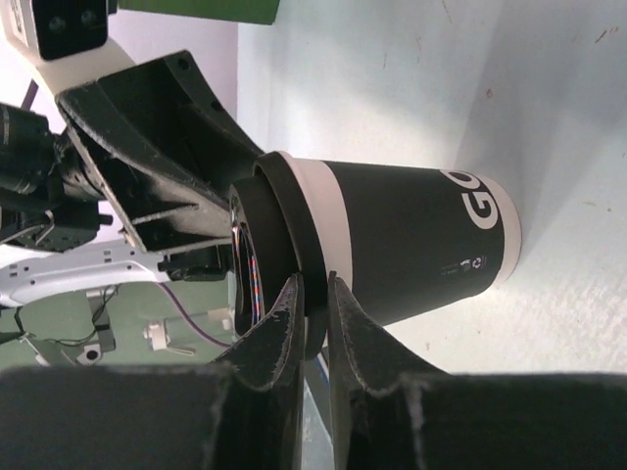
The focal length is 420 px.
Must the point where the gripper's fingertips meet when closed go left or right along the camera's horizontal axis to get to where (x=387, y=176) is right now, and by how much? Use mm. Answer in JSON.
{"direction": "right", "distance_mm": 30}

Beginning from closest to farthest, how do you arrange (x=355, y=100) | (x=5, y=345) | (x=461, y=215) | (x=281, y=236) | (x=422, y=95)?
(x=281, y=236)
(x=461, y=215)
(x=422, y=95)
(x=355, y=100)
(x=5, y=345)

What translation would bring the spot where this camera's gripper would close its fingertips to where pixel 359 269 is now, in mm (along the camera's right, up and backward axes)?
(15, 4, -13)

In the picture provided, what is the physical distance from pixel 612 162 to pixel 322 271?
0.114 meters

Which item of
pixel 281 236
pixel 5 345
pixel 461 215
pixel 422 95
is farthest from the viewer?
pixel 5 345

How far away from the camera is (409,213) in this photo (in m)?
0.175

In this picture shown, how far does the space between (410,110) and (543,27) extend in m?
0.101

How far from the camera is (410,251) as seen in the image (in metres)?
0.171

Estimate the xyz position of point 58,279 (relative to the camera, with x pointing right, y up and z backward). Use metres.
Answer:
(-0.307, -0.054, -0.511)

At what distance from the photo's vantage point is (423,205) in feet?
0.587

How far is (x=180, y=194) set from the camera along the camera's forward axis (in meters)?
0.229

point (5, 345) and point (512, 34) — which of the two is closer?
point (512, 34)

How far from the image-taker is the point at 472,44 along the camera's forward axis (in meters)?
0.209

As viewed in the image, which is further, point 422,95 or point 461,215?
point 422,95

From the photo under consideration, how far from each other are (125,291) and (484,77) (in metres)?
0.896

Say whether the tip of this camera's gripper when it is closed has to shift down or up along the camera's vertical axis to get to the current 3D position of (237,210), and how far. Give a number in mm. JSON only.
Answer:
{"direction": "up", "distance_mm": 27}

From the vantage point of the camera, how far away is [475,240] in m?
0.186

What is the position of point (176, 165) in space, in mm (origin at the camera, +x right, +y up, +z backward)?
(-73, 37, -227)

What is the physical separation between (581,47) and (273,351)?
0.163 meters

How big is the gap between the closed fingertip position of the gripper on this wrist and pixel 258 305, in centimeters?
2.7

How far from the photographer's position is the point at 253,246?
0.152 metres

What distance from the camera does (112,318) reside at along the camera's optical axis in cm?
94.7

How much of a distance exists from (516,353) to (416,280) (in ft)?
0.253

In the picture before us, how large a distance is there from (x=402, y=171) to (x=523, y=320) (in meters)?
0.093

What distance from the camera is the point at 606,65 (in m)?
0.149

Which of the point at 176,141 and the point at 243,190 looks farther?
the point at 176,141

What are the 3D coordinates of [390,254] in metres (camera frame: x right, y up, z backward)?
(0.030, -0.008, -0.167)
